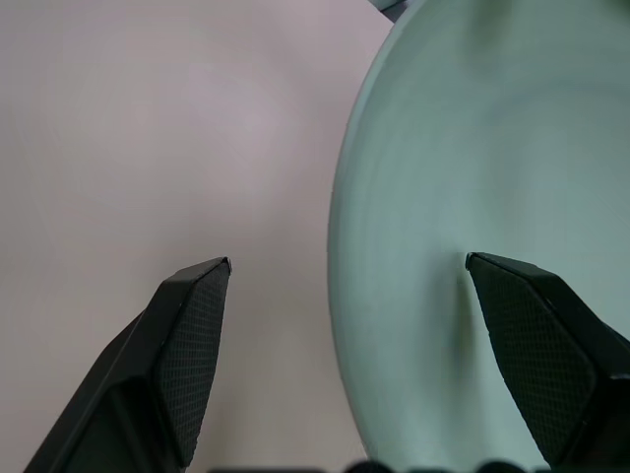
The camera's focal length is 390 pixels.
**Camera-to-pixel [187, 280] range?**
About 3.1 inches from the camera.

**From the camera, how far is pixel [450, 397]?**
The depth is 4.0 inches.

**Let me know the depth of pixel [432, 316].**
Its depth is about 4.0 inches.

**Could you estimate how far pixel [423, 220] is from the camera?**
4.1 inches.

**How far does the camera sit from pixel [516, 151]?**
It's 4.5 inches away.

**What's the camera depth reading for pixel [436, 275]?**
Roughly 4.1 inches from the viewpoint.

